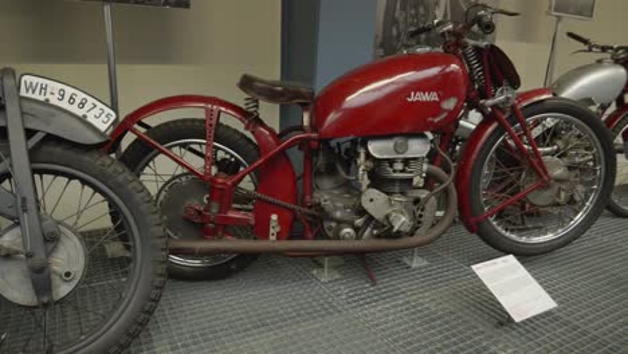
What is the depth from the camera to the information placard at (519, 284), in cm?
157.0
